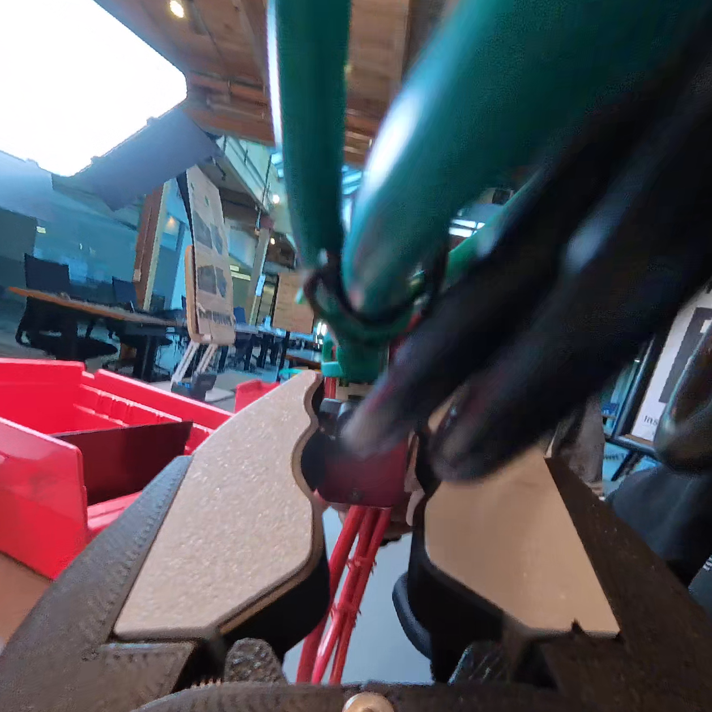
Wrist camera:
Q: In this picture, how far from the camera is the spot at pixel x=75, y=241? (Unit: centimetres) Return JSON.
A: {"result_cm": 527.4}
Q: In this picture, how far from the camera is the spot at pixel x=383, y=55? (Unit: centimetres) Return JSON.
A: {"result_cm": 436.5}
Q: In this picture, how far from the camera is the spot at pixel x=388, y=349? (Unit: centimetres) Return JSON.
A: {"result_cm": 9.9}
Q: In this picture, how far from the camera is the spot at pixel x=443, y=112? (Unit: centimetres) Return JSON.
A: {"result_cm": 4.7}
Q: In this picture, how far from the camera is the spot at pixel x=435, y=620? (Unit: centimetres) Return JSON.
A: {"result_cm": 6.8}
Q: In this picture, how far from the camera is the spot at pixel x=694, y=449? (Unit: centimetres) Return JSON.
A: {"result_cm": 5.9}
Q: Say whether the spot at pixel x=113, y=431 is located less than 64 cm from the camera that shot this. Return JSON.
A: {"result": true}
